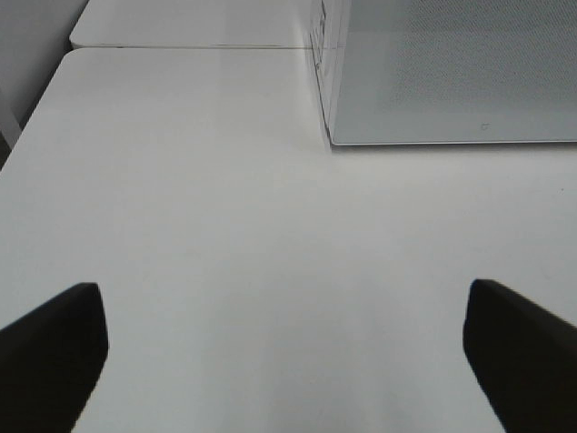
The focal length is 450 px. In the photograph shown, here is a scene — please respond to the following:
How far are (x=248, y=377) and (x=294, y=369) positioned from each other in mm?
37

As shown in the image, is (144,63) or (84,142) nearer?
(84,142)

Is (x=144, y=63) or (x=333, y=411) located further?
(x=144, y=63)

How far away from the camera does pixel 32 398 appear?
89 mm

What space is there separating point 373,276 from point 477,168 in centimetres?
19.8

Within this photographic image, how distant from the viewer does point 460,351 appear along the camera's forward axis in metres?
0.373

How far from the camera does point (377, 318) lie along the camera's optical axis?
1.285 feet

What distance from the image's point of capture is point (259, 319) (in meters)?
0.389

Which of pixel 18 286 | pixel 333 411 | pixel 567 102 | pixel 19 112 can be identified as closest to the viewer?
pixel 333 411

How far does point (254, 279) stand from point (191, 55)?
0.409 metres

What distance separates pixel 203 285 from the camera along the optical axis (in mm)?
411

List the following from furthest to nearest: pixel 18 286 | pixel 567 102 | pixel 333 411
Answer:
pixel 567 102 → pixel 18 286 → pixel 333 411

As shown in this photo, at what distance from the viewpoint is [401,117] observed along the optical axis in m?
0.492

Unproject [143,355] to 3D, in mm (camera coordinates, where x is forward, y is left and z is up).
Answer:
(367, 117, -111)

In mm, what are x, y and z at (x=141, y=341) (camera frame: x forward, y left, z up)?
(375, 121, -102)

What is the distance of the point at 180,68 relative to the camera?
0.646 m

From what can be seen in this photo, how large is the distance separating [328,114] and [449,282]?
23.3 centimetres

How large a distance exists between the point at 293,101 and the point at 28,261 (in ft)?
1.186

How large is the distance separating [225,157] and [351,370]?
10.95 inches

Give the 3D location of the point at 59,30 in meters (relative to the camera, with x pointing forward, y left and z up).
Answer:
(0.684, 0.353, 0.287)

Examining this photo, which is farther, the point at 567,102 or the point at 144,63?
the point at 144,63

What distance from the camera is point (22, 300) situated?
0.398 meters

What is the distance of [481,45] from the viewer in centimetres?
42.9
